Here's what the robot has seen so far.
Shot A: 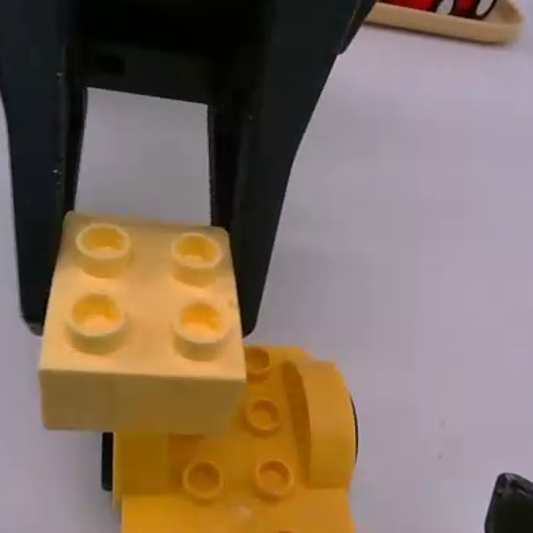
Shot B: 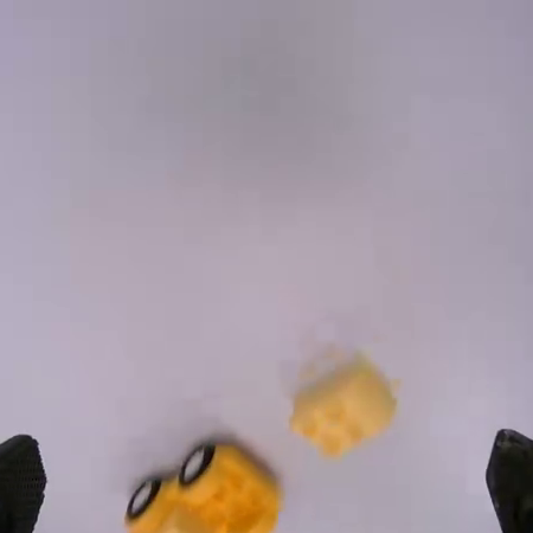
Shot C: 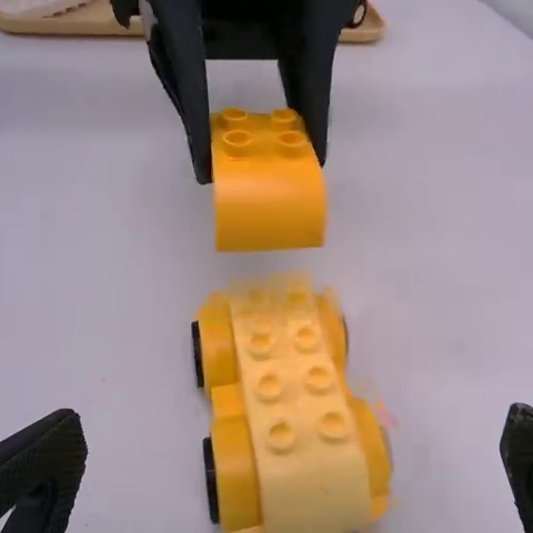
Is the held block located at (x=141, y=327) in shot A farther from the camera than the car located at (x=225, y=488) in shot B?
No.

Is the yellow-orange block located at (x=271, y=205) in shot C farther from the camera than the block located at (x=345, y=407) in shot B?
No.

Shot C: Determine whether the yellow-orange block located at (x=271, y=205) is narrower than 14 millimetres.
No.

